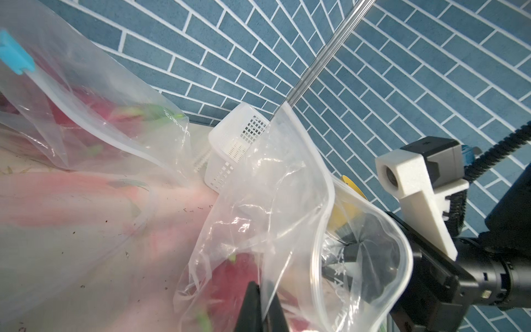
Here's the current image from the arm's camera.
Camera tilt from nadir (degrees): 65°
